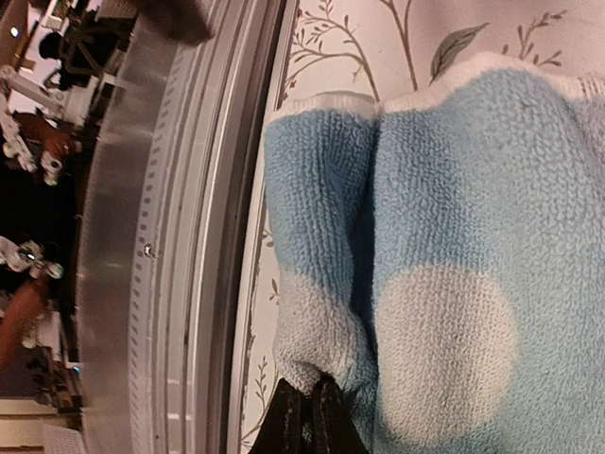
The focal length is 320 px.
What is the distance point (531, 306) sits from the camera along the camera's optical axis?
0.06 metres

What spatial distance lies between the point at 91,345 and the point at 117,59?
0.60 metres

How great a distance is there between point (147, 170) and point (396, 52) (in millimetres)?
236

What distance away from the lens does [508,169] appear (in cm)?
6.2

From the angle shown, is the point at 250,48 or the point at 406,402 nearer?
the point at 406,402

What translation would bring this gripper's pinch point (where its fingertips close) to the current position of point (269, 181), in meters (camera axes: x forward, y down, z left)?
(0.002, -0.065, 0.012)

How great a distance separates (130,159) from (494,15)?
34.9 centimetres

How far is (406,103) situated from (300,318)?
0.07 meters

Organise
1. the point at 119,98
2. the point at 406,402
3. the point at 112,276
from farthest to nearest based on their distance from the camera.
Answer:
the point at 119,98, the point at 112,276, the point at 406,402

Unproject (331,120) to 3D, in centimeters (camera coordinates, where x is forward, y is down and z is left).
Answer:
(8.6, -2.9, -0.8)

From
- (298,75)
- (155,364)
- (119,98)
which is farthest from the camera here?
(119,98)

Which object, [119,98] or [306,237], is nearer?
[306,237]

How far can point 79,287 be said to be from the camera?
19.87 inches

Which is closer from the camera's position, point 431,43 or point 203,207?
point 431,43

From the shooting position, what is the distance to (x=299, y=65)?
0.461 ft

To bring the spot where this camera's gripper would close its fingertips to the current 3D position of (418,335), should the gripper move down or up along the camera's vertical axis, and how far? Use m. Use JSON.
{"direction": "up", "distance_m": 0.026}

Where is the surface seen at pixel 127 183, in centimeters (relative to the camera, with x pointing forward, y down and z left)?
(31.3, -4.5, 19.3)

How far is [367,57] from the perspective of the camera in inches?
4.46

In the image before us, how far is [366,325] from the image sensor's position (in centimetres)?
8.6

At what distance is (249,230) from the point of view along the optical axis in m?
0.15

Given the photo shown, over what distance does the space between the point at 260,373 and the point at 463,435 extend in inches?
3.65

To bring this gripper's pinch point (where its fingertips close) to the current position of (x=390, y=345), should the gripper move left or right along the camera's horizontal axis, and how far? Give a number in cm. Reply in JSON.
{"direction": "right", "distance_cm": 2.0}

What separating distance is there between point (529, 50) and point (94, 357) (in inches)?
21.81

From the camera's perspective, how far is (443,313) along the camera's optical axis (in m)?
0.07

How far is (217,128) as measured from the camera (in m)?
0.18

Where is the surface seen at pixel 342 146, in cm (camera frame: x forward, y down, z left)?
(8.7, -2.2, -1.1)

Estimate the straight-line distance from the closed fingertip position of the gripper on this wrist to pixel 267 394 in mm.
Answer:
43
